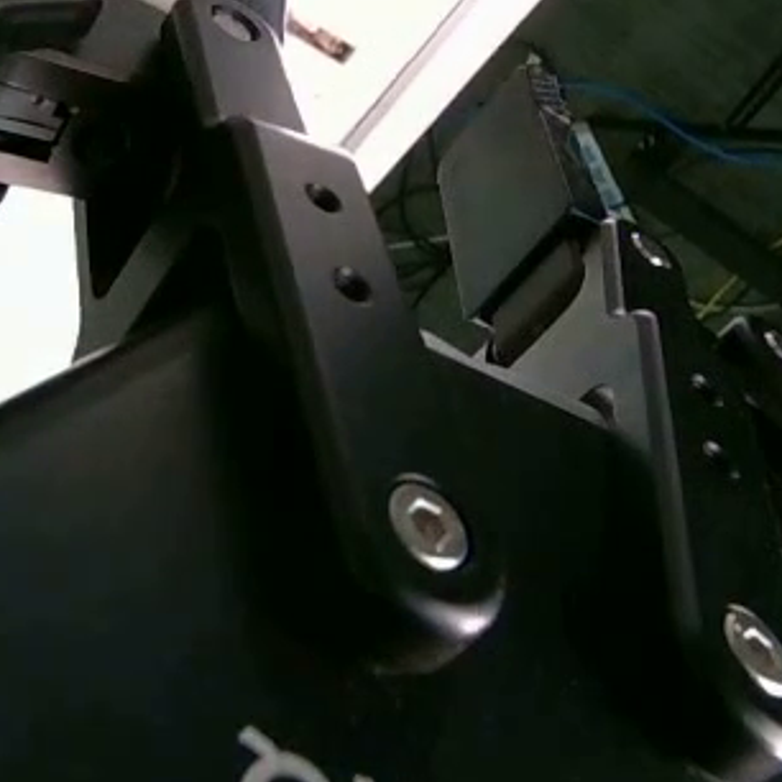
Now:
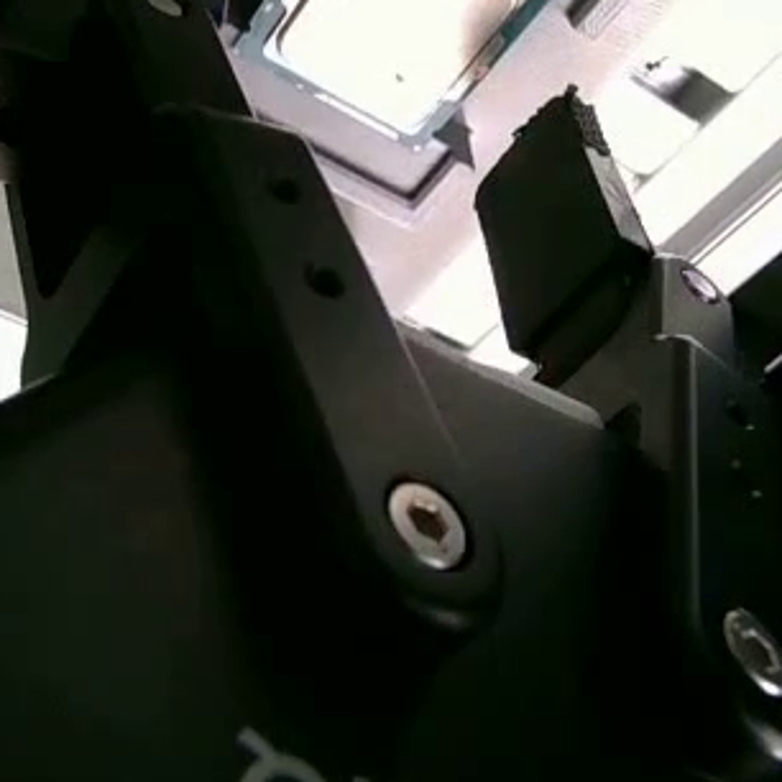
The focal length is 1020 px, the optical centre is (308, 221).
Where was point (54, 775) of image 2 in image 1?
on the gripper
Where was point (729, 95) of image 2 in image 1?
out of view
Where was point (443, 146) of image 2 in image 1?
out of view
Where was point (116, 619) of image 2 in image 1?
on the gripper
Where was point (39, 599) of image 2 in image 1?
on the gripper
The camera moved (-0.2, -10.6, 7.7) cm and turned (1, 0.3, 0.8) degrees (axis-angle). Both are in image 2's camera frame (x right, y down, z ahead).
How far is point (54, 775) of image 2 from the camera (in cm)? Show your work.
Match in image 1: it moves with the camera, so can't triangulate
Depth by eye ≈ 5.2 cm
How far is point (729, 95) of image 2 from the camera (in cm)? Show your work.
Match in image 1: out of view, so can't triangulate
Depth by eye ≈ 19.1 cm
